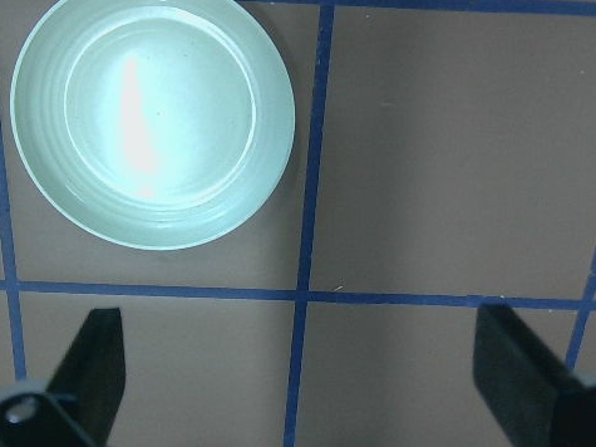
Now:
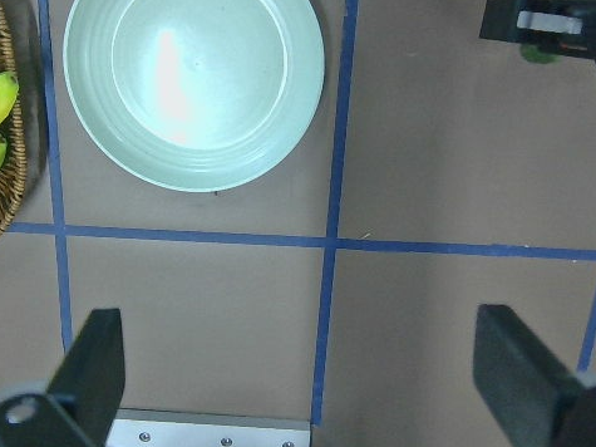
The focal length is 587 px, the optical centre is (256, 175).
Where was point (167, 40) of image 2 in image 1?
[125, 89]
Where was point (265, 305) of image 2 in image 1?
[233, 359]
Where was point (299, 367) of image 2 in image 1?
[269, 419]
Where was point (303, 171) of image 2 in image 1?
[272, 223]
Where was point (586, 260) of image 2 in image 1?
[562, 310]
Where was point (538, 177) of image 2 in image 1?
[516, 228]
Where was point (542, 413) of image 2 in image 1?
on the gripper
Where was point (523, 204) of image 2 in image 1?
[500, 254]
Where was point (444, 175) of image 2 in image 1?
[420, 226]
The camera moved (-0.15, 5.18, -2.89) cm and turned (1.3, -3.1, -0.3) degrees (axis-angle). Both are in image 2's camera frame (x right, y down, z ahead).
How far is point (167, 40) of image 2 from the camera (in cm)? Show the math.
Same point in image 1: (125, 89)
Lens distortion: small
With the camera's turn undone = (125, 89) rotated by (-1.3, 3.1, 0.3) degrees = (159, 103)
Shift in y = 103 - 40 = 63 px
Pixels from centre = 103 - 175 = -72 px
Depth = (focal length * move down - pixels from centre * move ahead) / shift = (587 * 5.18 - (-72) * (-2.89)) / 63 = (3040.66 - 208.08) / 63 = 2832.58 / 63 = 45.0 cm
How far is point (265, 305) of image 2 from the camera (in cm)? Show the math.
Same point in image 1: (233, 359)
Lens distortion: small
With the camera's turn undone = (233, 359) rotated by (-1.3, 3.1, 0.3) degrees = (264, 374)
Shift in y = 374 - 305 = 69 px
Pixels from centre = 374 - 175 = 199 px
Depth = (focal length * move down - pixels from centre * move ahead) / shift = (587 * 5.18 - 199 * (-2.89)) / 69 = (3040.66 - (-575.11)) / 69 = 3615.77 / 69 = 52.4 cm
